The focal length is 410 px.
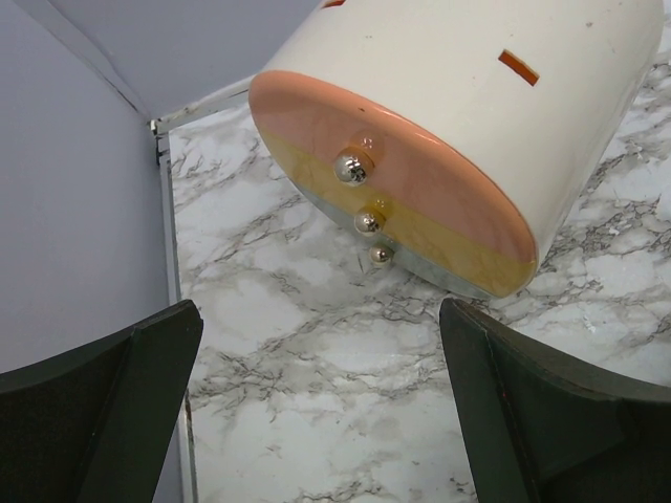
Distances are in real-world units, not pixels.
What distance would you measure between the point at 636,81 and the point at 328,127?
7.49 inches

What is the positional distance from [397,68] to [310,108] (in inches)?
2.10

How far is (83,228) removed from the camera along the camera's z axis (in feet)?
1.36

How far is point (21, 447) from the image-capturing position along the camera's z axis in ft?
0.21

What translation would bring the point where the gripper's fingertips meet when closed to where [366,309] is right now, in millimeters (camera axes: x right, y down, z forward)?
(35, 36, 275)

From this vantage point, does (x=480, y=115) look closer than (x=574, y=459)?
No

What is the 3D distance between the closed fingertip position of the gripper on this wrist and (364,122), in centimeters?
10.3

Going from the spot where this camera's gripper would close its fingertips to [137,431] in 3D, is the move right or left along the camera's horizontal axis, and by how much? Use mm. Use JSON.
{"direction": "left", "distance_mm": 44}

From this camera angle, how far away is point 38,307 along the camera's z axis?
34.0 centimetres

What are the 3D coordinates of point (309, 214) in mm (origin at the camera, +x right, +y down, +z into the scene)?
(-34, -49, 474)

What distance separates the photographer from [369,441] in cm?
38.4

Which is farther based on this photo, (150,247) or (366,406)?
(150,247)

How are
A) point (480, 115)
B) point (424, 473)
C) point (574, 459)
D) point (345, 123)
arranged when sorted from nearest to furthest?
point (574, 459), point (480, 115), point (345, 123), point (424, 473)

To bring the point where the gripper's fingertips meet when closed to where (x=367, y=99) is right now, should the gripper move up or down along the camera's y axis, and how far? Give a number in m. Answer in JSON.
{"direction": "up", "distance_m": 0.094}

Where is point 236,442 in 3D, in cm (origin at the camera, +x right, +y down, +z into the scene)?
(-10.4, 18.7, 41.2)

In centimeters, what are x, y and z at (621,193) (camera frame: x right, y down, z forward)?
(27.8, -6.3, 40.1)

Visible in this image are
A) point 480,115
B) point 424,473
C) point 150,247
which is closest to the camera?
point 480,115

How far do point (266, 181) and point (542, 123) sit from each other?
35.6cm

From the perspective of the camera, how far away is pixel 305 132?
0.26 metres

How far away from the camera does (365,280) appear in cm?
43.4

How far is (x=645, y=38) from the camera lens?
0.766 ft

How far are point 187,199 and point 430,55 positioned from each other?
15.77 inches

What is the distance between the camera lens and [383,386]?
397mm

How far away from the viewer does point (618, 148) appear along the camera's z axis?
41.6 centimetres

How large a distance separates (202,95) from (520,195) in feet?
1.69

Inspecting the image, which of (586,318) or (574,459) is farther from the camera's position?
(586,318)

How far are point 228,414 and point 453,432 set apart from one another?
0.23 metres
